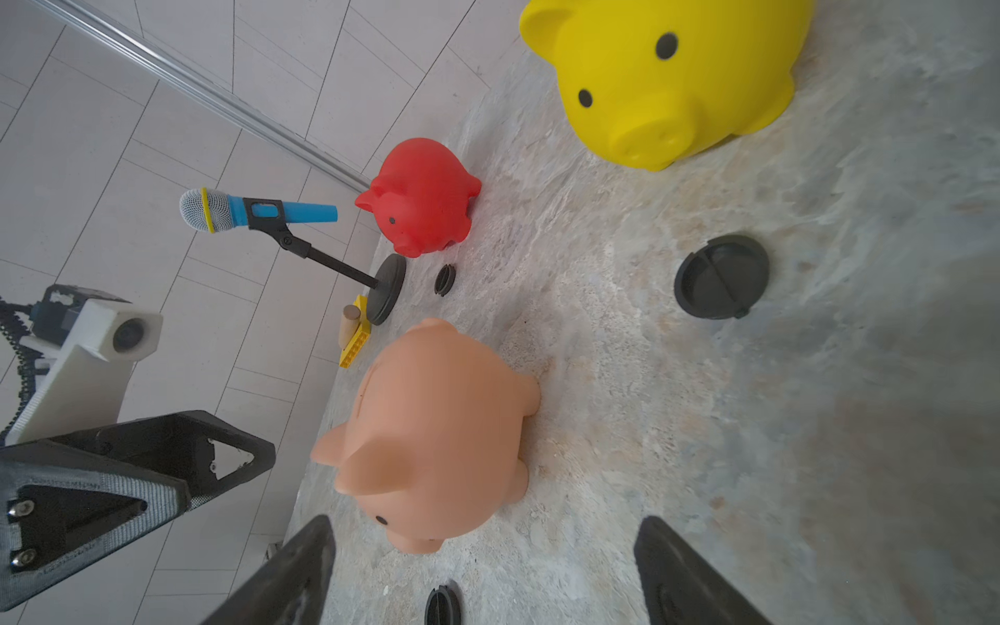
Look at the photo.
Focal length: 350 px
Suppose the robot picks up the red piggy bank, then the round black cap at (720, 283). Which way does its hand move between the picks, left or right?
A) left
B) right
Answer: B)
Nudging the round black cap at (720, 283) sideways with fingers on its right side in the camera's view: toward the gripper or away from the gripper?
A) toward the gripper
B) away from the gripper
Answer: A)
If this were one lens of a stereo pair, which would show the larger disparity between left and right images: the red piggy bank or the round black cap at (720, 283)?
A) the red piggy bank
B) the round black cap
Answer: B)
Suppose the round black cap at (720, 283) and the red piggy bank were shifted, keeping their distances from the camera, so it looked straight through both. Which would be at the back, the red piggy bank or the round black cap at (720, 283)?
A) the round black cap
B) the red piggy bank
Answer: B)
